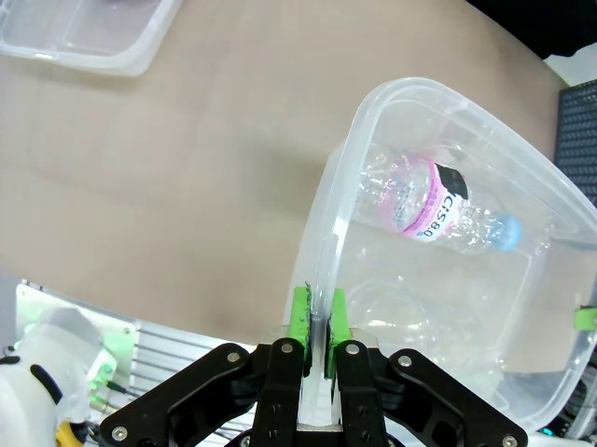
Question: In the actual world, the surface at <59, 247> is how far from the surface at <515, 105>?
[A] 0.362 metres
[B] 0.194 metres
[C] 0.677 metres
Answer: [C]

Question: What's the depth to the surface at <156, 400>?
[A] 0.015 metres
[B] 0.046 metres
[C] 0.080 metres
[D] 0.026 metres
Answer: [C]

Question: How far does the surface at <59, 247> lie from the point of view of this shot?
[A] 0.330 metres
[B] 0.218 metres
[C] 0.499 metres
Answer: [A]

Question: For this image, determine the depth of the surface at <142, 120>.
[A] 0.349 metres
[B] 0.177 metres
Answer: [A]

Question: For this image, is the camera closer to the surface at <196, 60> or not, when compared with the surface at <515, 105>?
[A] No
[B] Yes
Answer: [B]

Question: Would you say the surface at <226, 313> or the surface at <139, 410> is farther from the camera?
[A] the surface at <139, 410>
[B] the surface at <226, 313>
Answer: [B]

